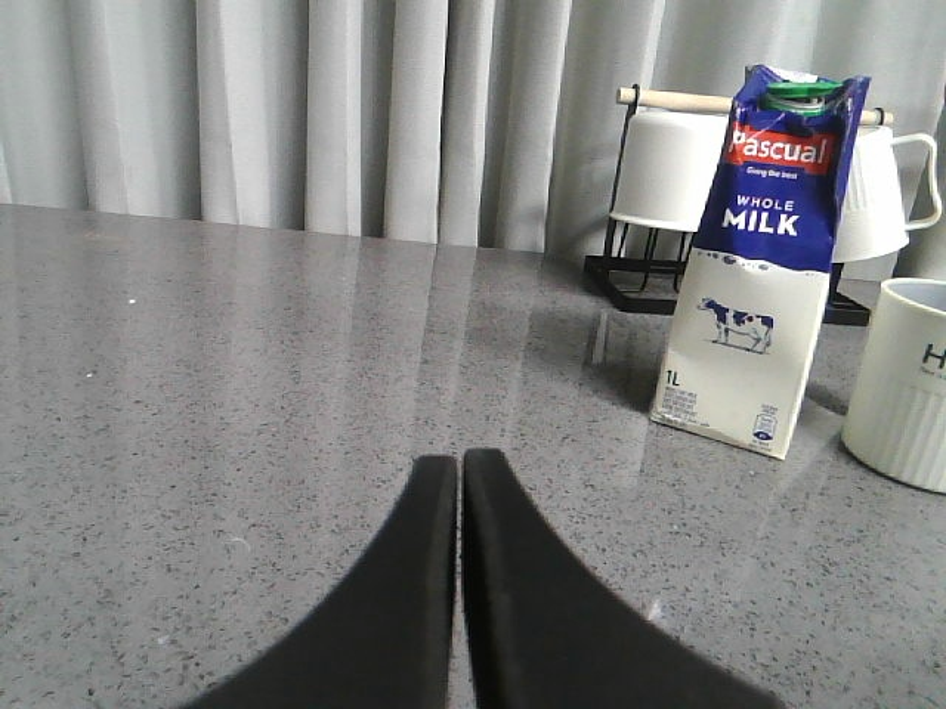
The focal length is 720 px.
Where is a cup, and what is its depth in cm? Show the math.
Pixel: (895, 424)
Endpoints: (894, 279), (894, 476)
Apparent size = 476 - 279 = 197 px
True size: about 10.9 cm
Distance = focal length * true size / apparent size = 720 * 10.9 / 197 = 39.8 cm
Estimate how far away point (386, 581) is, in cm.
7.8
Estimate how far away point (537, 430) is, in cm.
40.3
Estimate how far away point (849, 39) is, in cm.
73.7
